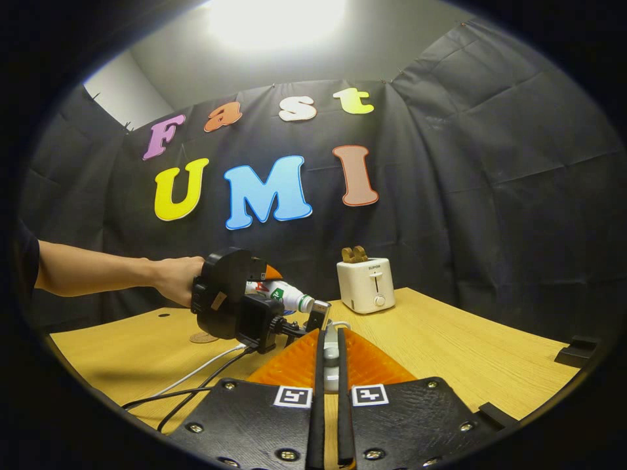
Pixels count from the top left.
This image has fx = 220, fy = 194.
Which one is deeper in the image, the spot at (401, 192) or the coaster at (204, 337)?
The spot at (401, 192) is further.
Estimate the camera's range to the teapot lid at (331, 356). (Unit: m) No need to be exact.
Approximately 0.10m.
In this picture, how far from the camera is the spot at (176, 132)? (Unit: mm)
About 909mm from the camera.
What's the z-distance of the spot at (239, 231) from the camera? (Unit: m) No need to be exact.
0.81m or so.
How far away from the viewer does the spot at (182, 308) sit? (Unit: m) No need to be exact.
Looks like 0.81m.
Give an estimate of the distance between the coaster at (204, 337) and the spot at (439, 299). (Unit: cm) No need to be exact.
Around 80cm, point to point.
